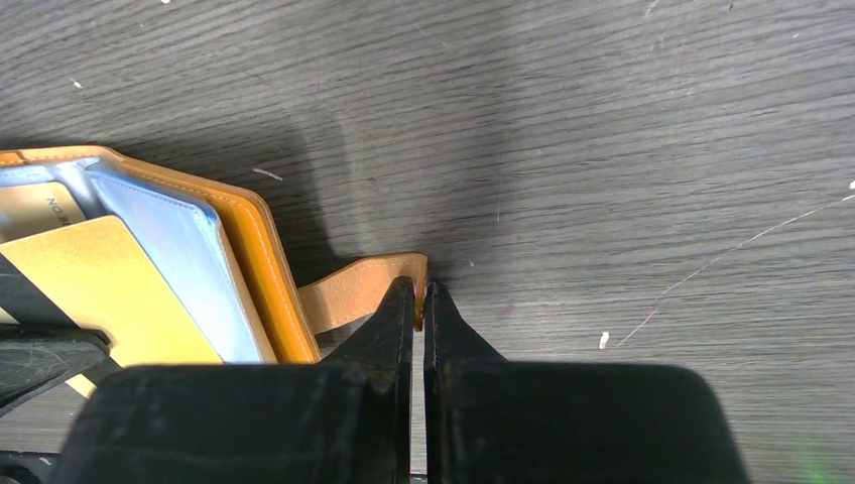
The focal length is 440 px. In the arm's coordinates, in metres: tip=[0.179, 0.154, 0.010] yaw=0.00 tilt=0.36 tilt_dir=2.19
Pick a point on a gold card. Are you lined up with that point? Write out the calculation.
Gold card: pixel (39, 209)
Where the gripper would land: (423, 286)
Offset right in the image ≈ -0.122 m
Offset up in the image ≈ 0.027 m
Image right, in the arm's axes = (cos(yaw), sin(yaw)) = (cos(0.00), sin(0.00)) = (1.000, 0.000)
Image up, in the arm's axes = (-sin(yaw), cos(yaw)) = (0.000, 1.000)
Move = offset right × image right + offset up × image up = -0.122 × (1.000, 0.000) + 0.027 × (0.000, 1.000) = (-0.122, 0.027) m
New position = tip + move = (0.179, 0.154) + (-0.122, 0.027) = (0.057, 0.181) m
Distance to move = √((-0.122)² + 0.027²) = 0.125 m
Lined up (within 0.02 m)? 0.125 ≥ 0.02, so no
